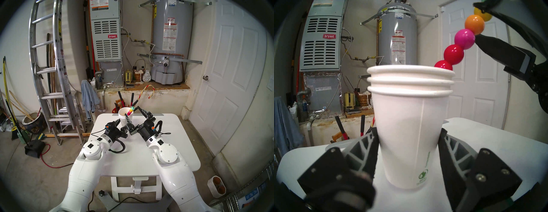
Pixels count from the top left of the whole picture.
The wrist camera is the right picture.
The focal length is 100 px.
1. How far into the scene is point x=378, y=109, counting from the camera? No need to be exact. Write numbers in words.
eight centimetres
2. How far into the scene is point x=380, y=40, counting from the camera? No need to be exact. Write numbers in words.
one hundred thirty-five centimetres
3. How far into the scene is point x=444, y=84, counting from the camera? No need to be exact. Write numbers in words.
six centimetres
4. How far into the scene is point x=316, y=59, counting from the camera? No need to be exact. Write numbers in words.
seventy-three centimetres
5. How far into the scene is point x=353, y=121, counting from the camera? No need to be exact. Write numbers in words.
ninety-eight centimetres
6. How far into the scene is point x=316, y=126, counting from the camera? No need to be exact. Write numbers in words.
seventy-nine centimetres
7. distance from camera to point x=383, y=34? No need to be exact. Write numbers in words.
one hundred thirty-one centimetres
